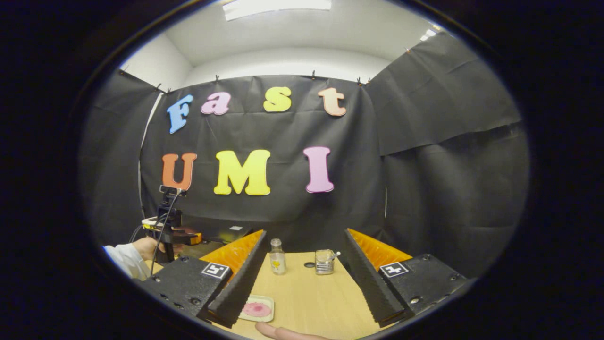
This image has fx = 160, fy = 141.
1. Camera distance of the point at <281, 254>? No need to be exact.
0.51 metres.
2. Camera distance of the point at <313, 263>? No need to be exact.
0.59 metres.
3. Camera distance of the point at <239, 159>? No need to be exact.
0.88 metres.
4. Camera distance of the point at <366, 201>? No need to be exact.
0.87 metres.
